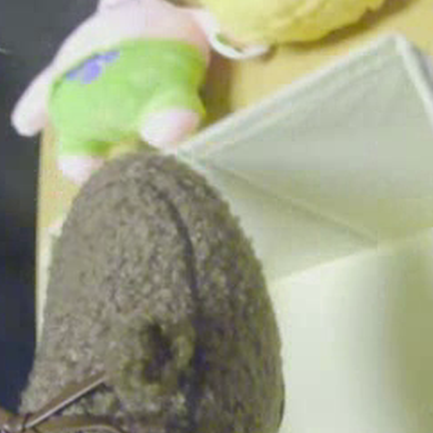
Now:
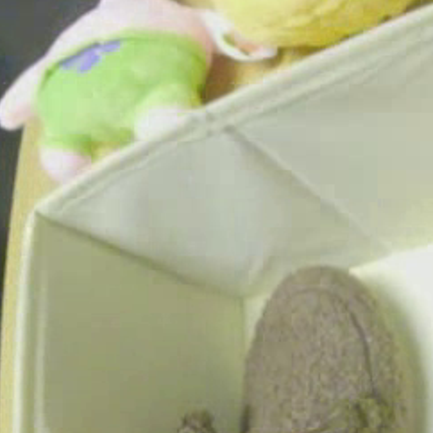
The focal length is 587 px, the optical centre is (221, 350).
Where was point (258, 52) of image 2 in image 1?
[251, 50]
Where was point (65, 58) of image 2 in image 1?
[69, 69]
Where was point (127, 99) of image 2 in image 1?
[131, 105]
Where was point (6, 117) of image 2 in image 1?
[23, 124]
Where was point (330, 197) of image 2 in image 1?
[306, 206]
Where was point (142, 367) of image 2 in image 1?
hidden
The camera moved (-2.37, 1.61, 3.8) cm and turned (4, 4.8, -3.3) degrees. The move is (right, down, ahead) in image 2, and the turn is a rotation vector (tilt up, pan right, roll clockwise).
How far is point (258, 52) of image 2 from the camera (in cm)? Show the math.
In image 1: (251, 50)
Lens distortion: too large to triangulate
Estimated depth: about 38.3 cm
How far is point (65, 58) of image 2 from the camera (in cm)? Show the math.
In image 1: (69, 69)
Lens distortion: too large to triangulate
Estimated depth: about 37.9 cm
